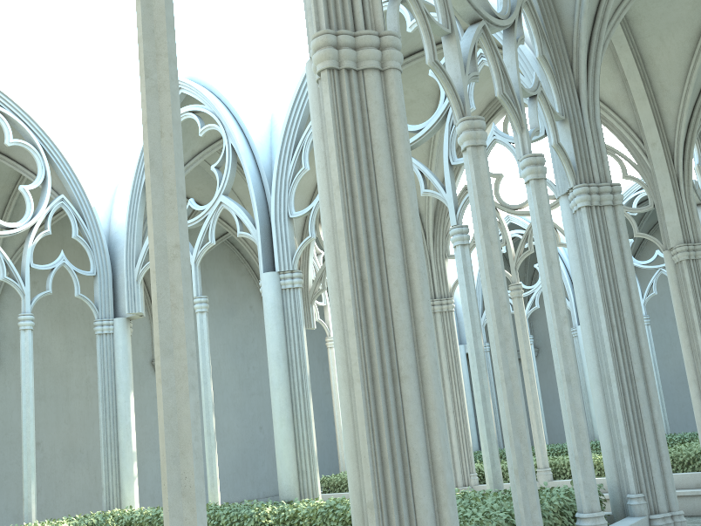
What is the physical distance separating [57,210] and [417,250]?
13.9 meters

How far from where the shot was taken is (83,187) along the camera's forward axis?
13.3m

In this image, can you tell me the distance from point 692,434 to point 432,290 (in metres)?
8.59

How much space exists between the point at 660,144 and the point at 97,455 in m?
13.3

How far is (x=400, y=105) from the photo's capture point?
15.6 feet

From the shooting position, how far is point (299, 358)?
35.5ft

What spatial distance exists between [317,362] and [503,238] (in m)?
11.6

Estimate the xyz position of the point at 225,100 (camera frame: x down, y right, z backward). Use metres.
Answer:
(-2.60, -2.01, -12.43)

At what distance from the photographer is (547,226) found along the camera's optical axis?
7.19 metres

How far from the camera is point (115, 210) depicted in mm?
14408

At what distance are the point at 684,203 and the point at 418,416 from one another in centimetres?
966

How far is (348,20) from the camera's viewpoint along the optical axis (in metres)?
4.90

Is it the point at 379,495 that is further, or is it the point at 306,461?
the point at 306,461

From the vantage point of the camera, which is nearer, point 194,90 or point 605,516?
point 605,516

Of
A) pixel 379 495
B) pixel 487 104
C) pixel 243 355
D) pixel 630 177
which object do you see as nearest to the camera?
pixel 379 495

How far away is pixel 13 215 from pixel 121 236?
3.71 m

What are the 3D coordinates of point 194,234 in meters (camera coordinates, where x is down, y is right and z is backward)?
(-0.74, -4.00, -19.81)

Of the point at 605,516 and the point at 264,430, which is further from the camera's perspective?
the point at 264,430

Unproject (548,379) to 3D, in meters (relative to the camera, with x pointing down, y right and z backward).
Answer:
(4.00, 6.78, -26.48)

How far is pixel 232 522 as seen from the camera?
10228 millimetres

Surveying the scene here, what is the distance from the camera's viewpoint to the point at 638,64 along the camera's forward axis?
12182 millimetres

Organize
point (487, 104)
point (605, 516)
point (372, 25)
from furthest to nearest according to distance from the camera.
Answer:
point (487, 104), point (605, 516), point (372, 25)

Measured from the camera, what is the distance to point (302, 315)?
35.9 feet
